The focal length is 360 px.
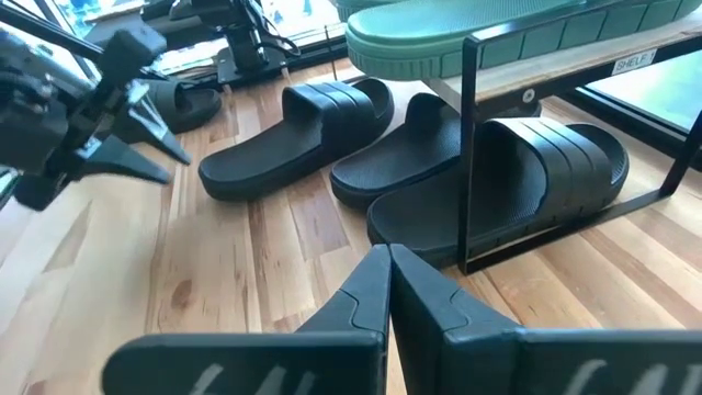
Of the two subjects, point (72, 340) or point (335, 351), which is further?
point (72, 340)

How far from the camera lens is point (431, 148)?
0.367 meters

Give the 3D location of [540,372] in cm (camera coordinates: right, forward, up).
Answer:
(1.8, 3.5, -1.7)

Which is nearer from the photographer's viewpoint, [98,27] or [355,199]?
[355,199]

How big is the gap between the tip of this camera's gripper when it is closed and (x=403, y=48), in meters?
0.138

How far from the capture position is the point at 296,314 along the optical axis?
0.901ft

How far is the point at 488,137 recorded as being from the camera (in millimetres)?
337

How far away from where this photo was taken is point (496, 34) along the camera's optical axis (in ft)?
0.589

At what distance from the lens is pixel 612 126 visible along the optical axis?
1.293 ft

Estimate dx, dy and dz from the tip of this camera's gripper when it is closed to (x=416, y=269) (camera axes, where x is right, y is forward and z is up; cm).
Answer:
(0.3, -2.5, 0.2)

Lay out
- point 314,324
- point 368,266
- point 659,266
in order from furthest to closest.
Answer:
point 659,266 → point 368,266 → point 314,324

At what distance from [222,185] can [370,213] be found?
0.169 m

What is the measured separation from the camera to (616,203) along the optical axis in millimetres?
310

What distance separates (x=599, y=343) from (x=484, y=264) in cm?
26.1

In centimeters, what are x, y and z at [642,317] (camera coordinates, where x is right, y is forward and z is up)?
(18.9, 23.3, -7.8)

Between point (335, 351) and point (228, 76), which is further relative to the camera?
point (228, 76)

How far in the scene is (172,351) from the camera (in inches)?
1.37

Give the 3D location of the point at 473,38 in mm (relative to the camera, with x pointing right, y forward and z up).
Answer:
(58, 176, 80)

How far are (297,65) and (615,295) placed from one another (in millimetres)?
596

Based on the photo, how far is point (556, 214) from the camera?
0.898ft

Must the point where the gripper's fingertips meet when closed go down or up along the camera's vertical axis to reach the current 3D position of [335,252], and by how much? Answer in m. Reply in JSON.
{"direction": "down", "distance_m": 0.029}

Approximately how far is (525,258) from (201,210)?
1.070ft

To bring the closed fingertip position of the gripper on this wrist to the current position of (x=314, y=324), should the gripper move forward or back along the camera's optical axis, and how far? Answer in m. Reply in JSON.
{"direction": "back", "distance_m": 0.048}

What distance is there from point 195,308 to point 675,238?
0.387 m

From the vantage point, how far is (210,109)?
1.812 ft

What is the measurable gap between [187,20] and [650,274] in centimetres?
94.8

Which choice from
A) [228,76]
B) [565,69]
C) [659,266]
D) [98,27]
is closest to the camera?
[565,69]
